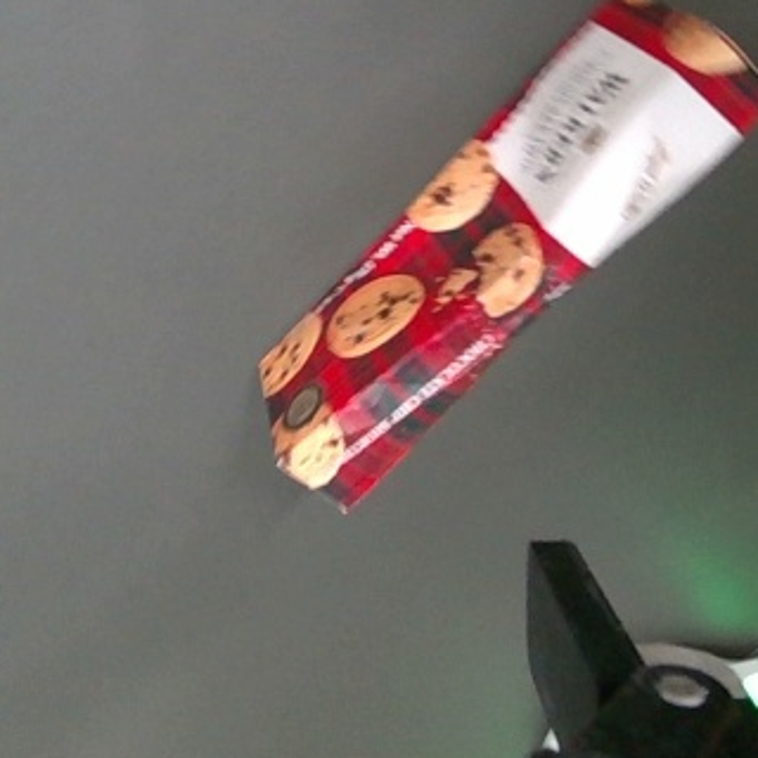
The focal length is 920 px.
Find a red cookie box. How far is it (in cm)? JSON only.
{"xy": [647, 95], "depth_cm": 32.0}
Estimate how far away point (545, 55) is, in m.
0.398
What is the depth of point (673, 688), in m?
0.102
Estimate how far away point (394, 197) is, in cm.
41.7
